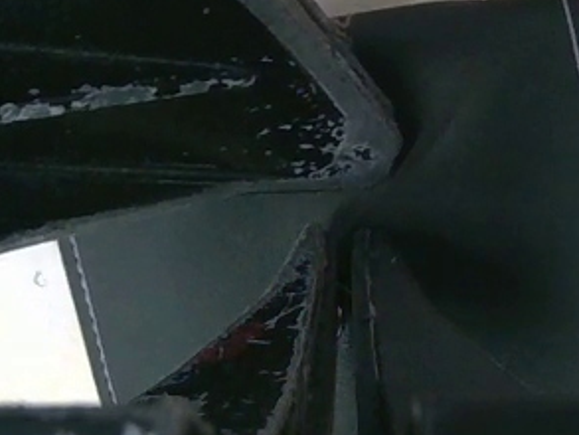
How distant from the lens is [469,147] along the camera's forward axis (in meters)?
0.154

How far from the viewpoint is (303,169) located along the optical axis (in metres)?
0.140

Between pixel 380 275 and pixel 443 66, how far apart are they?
5.3 cm

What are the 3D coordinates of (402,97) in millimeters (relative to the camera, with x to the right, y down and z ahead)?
(21, -22, 156)

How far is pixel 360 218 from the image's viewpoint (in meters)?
0.159

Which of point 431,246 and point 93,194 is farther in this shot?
point 431,246

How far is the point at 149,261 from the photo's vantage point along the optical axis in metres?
0.172

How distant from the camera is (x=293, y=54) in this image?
118 millimetres

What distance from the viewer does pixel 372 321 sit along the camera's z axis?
0.101 m

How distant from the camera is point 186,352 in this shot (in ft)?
0.568

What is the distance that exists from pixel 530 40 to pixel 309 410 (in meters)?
0.097

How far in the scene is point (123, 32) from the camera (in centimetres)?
11.0

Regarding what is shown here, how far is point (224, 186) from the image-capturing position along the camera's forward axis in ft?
0.445

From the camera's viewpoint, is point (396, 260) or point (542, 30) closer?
point (396, 260)

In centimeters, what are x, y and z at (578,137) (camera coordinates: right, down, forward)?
(5.2, -1.4, 14.9)

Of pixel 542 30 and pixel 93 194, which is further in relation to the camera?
pixel 542 30

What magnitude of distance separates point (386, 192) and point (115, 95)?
6.2cm

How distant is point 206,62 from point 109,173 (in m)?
0.024

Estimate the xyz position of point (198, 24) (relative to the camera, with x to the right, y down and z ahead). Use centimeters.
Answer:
(-1.2, -2.5, 11.2)

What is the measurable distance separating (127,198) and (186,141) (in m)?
0.012
